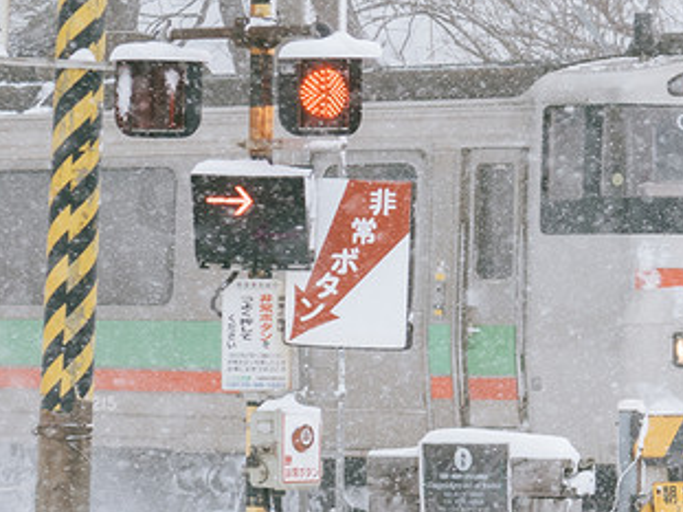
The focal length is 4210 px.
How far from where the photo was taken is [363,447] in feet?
94.9

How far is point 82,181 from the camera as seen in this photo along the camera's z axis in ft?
62.0

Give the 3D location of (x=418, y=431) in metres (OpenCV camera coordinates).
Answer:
(0.51, 1.18, 28.22)

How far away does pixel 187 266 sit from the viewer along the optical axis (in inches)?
1184

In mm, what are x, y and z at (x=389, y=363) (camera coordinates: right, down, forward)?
(325, 725, 28391)

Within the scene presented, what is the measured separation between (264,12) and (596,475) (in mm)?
2380

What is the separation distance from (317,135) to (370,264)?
1.93 feet

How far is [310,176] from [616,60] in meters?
10.6

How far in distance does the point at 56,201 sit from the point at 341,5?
1.56 m

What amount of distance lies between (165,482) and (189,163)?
128 inches

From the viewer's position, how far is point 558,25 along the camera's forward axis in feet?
140

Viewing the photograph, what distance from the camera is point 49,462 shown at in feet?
61.1

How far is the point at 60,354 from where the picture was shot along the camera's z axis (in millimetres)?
18650

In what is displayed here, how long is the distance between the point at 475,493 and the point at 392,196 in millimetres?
1892

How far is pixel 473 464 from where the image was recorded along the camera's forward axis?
50.7 ft

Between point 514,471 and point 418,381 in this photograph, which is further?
point 418,381

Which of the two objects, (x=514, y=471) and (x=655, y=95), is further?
(x=655, y=95)

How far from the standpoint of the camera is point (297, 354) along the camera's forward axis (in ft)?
58.7

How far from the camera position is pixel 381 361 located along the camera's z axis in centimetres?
2846

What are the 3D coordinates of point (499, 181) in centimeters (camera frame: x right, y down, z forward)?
(104, -49, 2773)

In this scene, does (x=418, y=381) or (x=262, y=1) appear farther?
(x=418, y=381)
